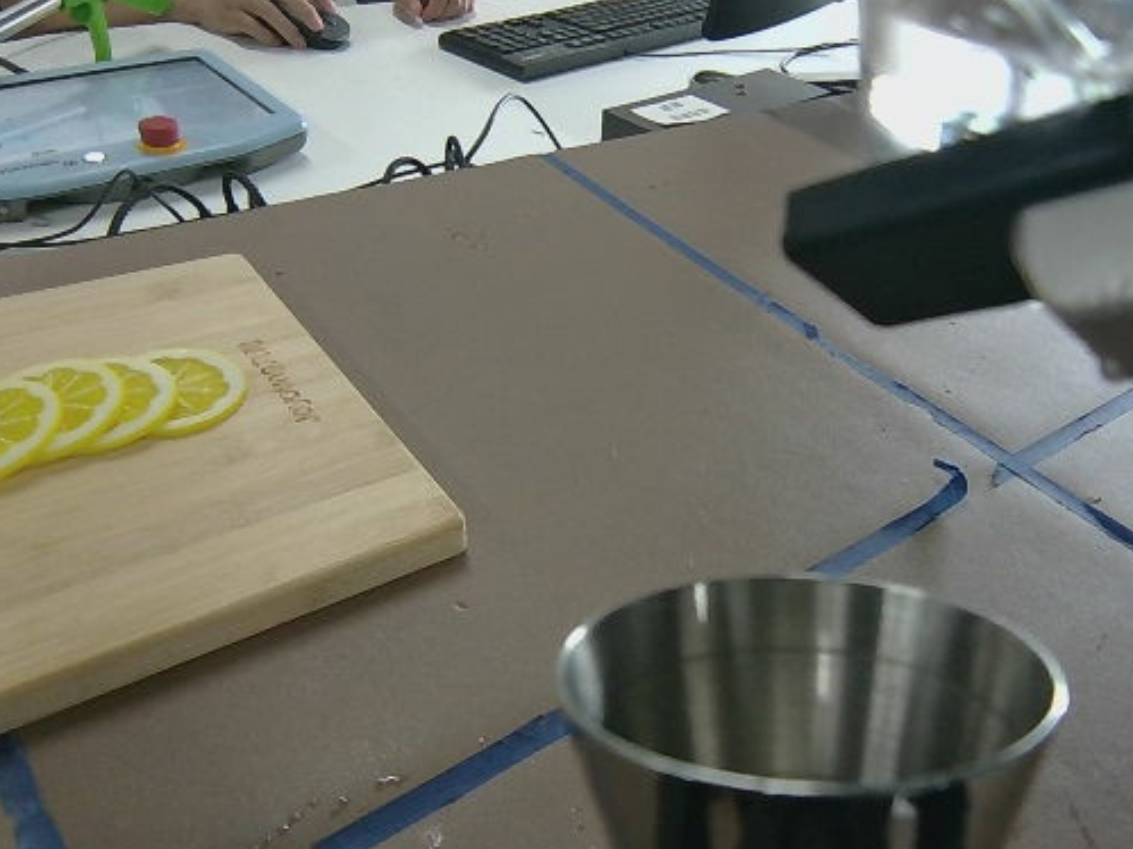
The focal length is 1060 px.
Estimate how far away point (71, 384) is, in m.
0.41
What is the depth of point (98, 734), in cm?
32.2
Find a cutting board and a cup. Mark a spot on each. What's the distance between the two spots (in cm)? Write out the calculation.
Cutting board: at (146, 555), depth ≈ 36.1 cm
Cup: at (809, 747), depth ≈ 15.4 cm
Gap across the image ≈ 20.5 cm
Depth gap = 36.1 - 15.4 = 20.7 cm
Distance = √(gap across the image² + depth gap²) = √(20.5² + 20.7²) = 29.1 cm
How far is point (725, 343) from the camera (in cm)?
55.0
